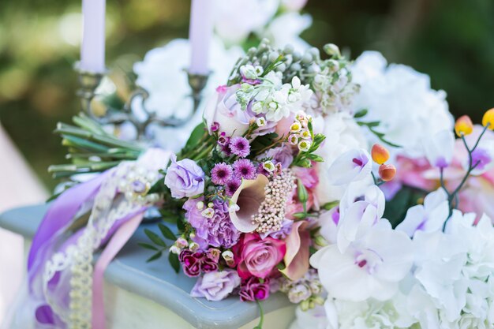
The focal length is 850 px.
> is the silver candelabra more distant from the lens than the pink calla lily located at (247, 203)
yes
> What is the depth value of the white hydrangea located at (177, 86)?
1299 mm
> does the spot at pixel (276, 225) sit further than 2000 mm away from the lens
no
